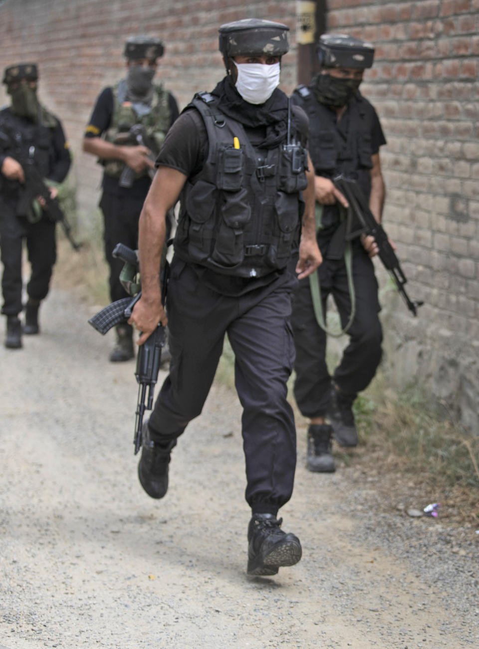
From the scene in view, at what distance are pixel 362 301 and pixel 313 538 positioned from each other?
1.61 m

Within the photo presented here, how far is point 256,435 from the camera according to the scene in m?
6.52

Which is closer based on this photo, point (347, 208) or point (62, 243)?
point (347, 208)

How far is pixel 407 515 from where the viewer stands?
815 centimetres

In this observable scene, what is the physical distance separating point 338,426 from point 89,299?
8059 millimetres

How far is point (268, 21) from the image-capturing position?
256 inches

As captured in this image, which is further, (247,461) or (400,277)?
(400,277)

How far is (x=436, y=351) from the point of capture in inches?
394

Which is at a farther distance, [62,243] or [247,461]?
[62,243]

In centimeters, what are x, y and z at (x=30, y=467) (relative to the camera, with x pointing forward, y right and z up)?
(923, -108, -74)

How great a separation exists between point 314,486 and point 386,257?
4.13ft

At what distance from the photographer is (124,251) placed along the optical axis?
716 centimetres

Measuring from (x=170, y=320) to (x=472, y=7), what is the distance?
111 inches

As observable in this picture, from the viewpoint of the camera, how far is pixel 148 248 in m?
6.68

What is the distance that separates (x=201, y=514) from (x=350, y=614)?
6.71ft

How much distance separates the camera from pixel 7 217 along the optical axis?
13750 mm

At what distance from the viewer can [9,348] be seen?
13891 millimetres

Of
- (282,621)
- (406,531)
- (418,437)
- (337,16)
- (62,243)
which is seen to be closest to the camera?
(282,621)

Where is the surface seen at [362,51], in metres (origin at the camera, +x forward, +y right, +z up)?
(8.48, 0.58, 1.29)

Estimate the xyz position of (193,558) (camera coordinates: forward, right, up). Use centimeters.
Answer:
(721, -18, -94)

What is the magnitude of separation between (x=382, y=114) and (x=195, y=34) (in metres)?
5.33

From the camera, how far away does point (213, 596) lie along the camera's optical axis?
6422 mm

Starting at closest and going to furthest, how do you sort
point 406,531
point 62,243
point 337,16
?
point 406,531 < point 337,16 < point 62,243
